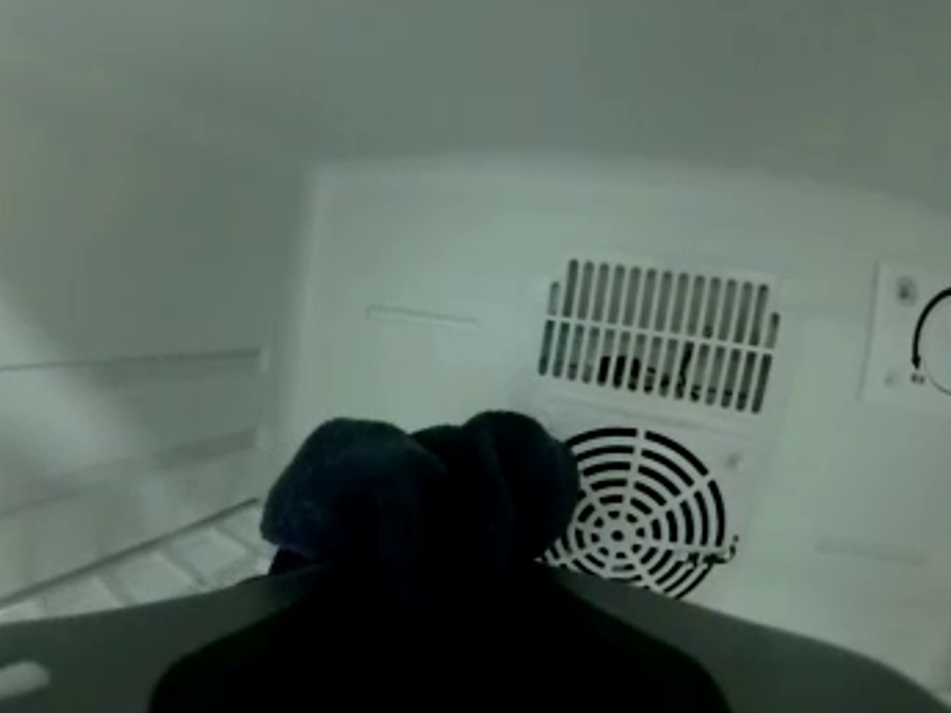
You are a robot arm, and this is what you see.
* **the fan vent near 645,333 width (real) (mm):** 48
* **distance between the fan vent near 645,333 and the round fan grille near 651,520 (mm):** 71
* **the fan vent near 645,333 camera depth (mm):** 148
